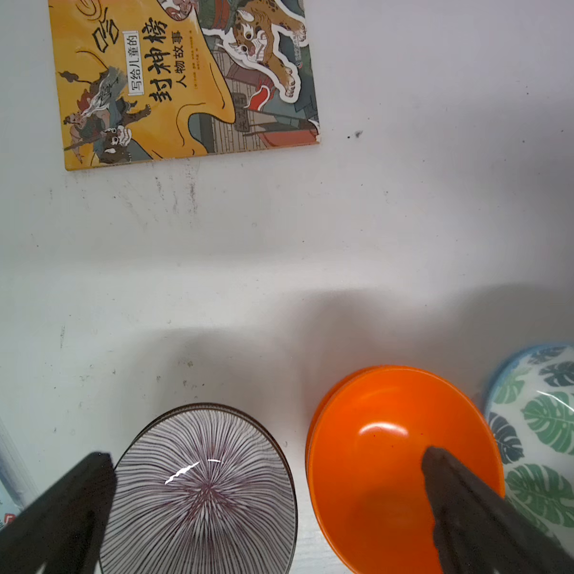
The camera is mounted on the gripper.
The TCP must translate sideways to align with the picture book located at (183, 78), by 7.8 centimetres to the left.
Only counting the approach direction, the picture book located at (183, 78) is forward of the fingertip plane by 27.9 centimetres.
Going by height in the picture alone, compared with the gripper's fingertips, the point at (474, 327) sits higher.
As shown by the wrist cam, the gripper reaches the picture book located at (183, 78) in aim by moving up.
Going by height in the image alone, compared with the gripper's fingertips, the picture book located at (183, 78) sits higher.
